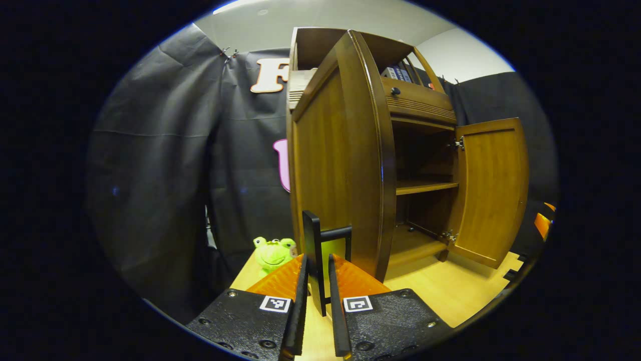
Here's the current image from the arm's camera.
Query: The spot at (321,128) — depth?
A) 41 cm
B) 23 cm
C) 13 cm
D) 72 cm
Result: B
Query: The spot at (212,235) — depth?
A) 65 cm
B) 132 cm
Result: A
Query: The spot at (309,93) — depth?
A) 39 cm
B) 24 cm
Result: B
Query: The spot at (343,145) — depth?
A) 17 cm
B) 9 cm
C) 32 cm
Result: A
